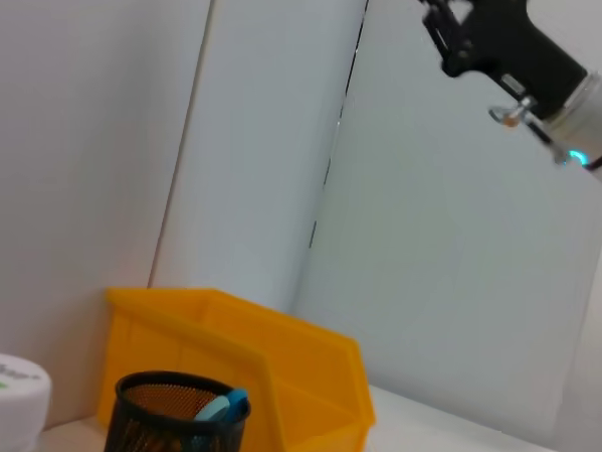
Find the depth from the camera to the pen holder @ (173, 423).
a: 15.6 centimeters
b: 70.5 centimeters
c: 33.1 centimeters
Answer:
c
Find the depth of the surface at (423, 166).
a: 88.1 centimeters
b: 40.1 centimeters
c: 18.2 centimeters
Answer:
a
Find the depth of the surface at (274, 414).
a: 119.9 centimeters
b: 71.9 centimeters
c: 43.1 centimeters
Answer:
c
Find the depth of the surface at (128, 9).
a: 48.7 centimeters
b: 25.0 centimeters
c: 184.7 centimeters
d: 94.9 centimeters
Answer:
a
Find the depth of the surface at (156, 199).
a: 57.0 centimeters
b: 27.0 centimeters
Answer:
a
